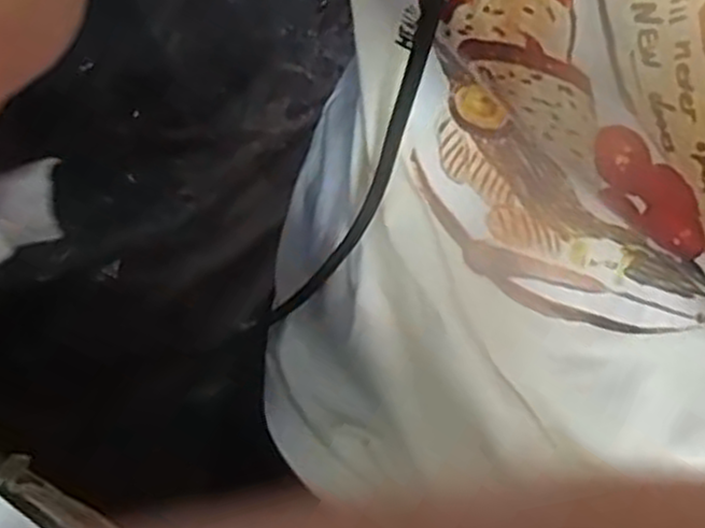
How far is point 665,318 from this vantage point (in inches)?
10.19

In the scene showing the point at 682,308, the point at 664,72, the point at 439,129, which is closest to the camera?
the point at 664,72

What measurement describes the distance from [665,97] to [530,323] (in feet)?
0.382

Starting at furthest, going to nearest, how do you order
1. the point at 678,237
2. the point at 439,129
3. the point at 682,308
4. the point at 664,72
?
the point at 439,129
the point at 682,308
the point at 678,237
the point at 664,72

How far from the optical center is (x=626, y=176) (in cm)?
20.9

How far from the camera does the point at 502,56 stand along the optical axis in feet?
0.715

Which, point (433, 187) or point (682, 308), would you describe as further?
point (433, 187)

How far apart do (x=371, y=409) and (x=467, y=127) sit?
118mm

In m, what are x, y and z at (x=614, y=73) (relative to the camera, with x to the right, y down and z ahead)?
(0.064, -0.047, 0.195)

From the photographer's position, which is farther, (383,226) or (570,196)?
(383,226)

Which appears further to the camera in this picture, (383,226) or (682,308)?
(383,226)

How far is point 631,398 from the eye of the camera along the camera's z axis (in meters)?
0.273

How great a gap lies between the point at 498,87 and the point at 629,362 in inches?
4.30

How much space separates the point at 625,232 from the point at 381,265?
0.090 metres

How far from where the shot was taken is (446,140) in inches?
11.09

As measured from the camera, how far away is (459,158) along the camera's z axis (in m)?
0.282

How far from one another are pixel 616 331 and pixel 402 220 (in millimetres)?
85

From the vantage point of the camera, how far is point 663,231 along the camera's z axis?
208 millimetres

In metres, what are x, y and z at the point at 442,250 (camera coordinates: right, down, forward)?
(0.033, -0.005, 0.294)

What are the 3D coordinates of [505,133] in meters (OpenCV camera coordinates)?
(0.051, -0.043, 0.267)

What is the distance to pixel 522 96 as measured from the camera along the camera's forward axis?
22.1 cm

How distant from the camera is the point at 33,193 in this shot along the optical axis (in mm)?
167
